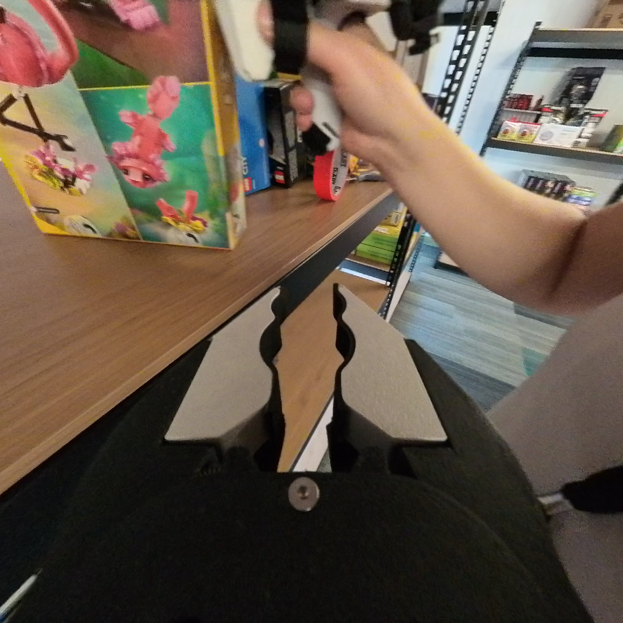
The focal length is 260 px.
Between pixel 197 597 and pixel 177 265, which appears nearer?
pixel 197 597

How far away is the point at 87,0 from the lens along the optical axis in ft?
0.531

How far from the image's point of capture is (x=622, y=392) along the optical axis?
154 millimetres

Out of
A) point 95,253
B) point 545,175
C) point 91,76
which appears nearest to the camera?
point 91,76

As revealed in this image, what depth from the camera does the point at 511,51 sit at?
2.190m

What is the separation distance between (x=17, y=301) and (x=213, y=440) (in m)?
0.214

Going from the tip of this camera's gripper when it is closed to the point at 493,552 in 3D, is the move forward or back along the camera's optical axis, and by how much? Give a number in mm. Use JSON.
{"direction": "back", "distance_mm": 110}

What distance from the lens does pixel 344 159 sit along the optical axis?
1.403 ft

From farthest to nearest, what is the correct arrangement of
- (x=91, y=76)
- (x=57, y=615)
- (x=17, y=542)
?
(x=91, y=76) → (x=17, y=542) → (x=57, y=615)

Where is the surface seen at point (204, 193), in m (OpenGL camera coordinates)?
(-0.092, 0.101, -0.225)

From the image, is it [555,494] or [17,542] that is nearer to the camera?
[17,542]

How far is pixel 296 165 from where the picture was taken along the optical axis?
0.463m

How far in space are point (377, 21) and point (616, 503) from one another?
36.9cm

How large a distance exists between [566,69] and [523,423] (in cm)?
336.4

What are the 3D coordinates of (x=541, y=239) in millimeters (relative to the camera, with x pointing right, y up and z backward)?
(211, 66, -240)

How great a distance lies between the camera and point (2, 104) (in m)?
0.197

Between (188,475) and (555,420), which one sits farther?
(555,420)

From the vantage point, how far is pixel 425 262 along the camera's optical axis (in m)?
2.914

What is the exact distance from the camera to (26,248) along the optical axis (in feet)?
0.777

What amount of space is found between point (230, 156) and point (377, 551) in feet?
0.876

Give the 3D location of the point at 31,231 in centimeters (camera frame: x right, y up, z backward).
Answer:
(-28.2, 8.1, -26.3)

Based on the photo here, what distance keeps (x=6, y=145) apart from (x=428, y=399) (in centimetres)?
35.4

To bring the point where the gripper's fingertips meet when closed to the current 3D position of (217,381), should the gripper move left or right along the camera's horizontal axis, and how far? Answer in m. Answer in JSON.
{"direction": "left", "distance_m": 0.028}

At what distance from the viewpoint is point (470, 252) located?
0.844 ft

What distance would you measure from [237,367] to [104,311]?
5.92 inches

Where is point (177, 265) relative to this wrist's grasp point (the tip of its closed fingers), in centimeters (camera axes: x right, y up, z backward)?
(-11.8, 2.6, -7.8)

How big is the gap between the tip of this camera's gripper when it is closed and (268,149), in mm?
388
